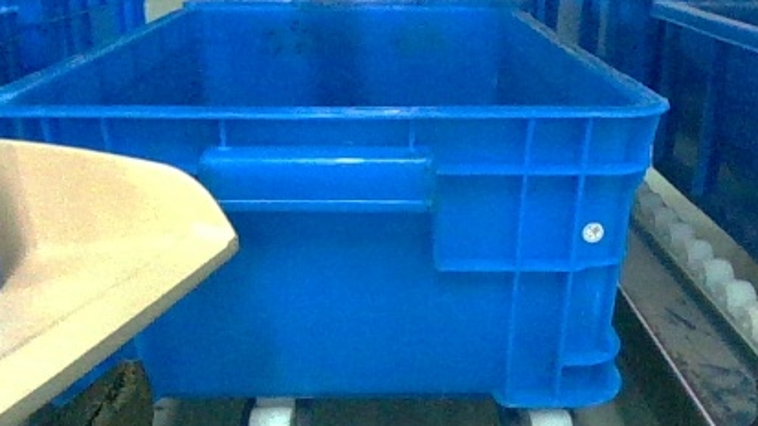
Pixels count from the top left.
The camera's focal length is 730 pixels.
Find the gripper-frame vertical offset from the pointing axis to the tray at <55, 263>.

The up/down move of the end effector in its own frame that lines it up with the tray at <55, 263> is 10.0 centimetres down.

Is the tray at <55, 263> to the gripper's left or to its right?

The tray at <55, 263> lies to the gripper's left.

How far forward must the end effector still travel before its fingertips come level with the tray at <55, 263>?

The forward offset of the tray at <55, 263> from the gripper's fingertips along the tool axis is 17.8 centimetres.

